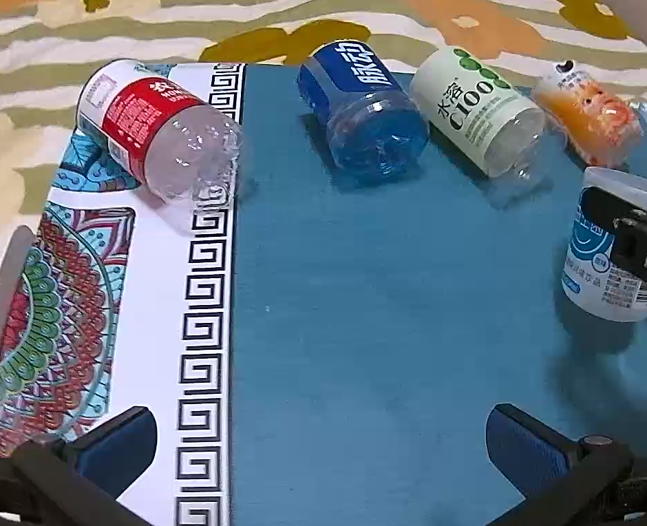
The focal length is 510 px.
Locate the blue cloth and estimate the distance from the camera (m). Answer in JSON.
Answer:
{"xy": [400, 368], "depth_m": 0.263}

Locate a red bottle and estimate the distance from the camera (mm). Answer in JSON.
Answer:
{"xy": [161, 133], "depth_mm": 273}

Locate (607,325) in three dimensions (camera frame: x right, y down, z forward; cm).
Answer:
(17.8, 3.7, 28.6)

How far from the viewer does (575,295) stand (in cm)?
24.8

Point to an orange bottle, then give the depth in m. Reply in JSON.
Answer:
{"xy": [590, 119], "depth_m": 0.339}

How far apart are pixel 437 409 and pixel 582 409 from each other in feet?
0.287

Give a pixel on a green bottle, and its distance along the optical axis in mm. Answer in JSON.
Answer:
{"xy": [478, 112], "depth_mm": 314}

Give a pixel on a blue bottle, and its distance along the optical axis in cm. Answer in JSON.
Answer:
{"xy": [363, 116], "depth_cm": 29.1}

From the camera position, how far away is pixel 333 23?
73.0 centimetres

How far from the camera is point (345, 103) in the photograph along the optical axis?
0.300 metres

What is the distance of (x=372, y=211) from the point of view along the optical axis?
1.058 feet

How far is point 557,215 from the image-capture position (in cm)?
33.5

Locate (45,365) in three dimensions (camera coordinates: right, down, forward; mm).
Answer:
(-146, 52, 237)

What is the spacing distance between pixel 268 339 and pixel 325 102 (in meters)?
0.152

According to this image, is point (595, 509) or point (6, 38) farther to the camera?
point (6, 38)

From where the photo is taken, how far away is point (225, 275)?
0.287 meters

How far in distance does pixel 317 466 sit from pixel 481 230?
0.183 meters

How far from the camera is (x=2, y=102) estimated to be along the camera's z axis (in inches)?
26.10

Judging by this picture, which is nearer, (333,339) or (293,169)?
(333,339)

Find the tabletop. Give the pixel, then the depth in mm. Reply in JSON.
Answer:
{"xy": [367, 298], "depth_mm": 286}

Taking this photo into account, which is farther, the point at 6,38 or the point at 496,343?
the point at 6,38

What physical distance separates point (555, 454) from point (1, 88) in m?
0.891

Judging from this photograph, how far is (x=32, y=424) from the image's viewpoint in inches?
8.50
